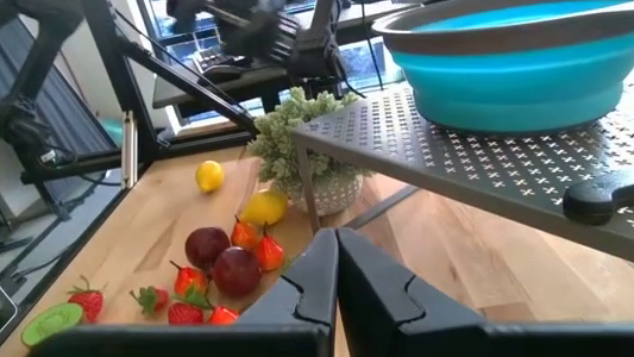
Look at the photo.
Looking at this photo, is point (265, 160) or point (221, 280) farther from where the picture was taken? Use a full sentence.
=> Checking point (265, 160) against point (221, 280), the farther from the camera turns out to be point (265, 160).
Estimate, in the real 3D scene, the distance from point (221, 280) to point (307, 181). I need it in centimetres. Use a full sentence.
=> Taking depth into account, point (221, 280) and point (307, 181) are 12.5 centimetres apart.
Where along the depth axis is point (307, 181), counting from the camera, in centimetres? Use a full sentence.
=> The range from the camera to point (307, 181) is 38.4 centimetres.
